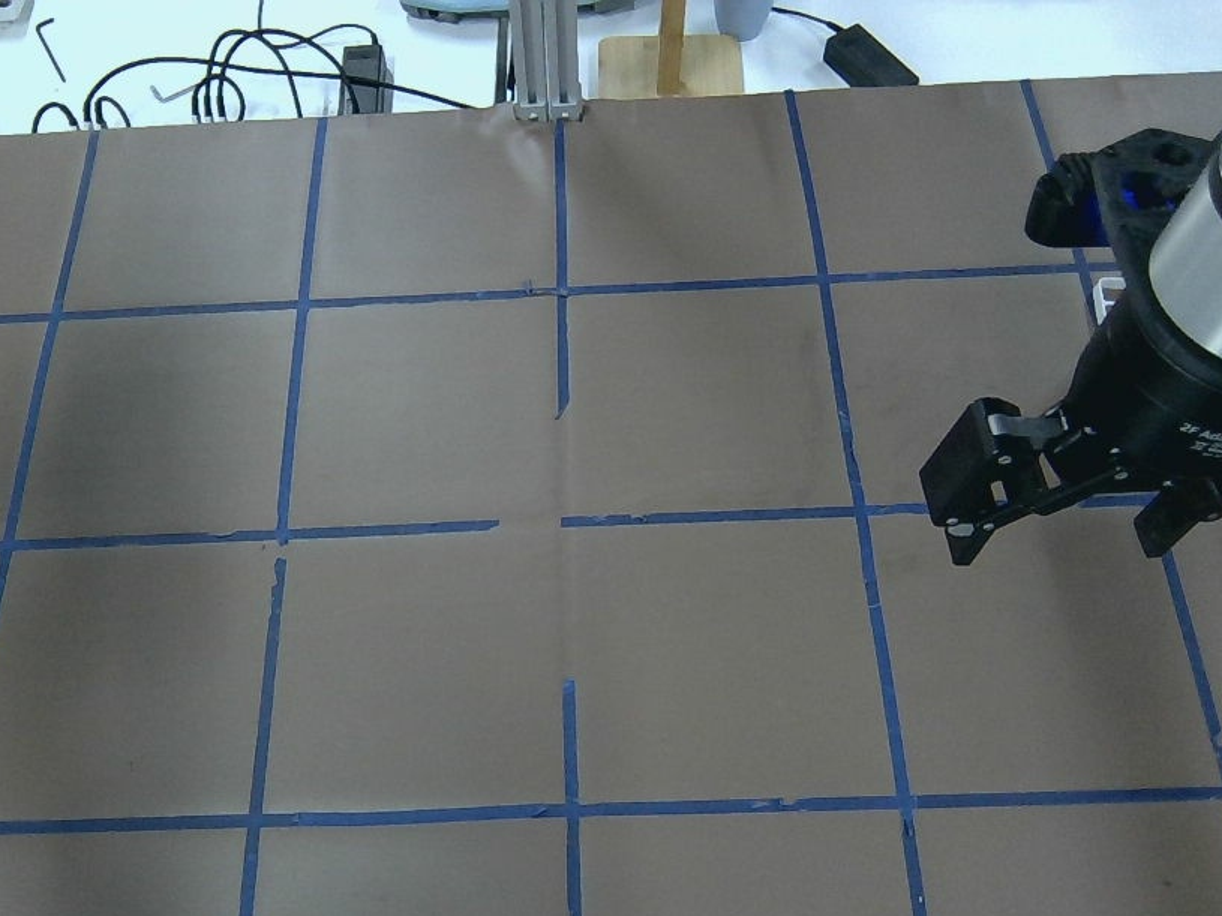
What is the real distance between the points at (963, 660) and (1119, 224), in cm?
50.7
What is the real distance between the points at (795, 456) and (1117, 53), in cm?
68.8
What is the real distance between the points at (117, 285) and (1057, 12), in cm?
108.4
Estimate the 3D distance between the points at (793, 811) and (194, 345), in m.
0.675
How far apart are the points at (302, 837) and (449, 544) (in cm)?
25.8
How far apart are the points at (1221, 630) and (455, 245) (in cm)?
73.6
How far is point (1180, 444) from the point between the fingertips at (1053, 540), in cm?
13.8
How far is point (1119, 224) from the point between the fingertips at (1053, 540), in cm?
17.8
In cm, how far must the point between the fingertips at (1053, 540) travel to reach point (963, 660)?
33.9
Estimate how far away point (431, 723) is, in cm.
81.9
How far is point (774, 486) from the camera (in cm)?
88.8
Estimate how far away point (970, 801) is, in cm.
77.2
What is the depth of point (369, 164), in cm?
106.1
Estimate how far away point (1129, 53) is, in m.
1.169
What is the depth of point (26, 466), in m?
0.940
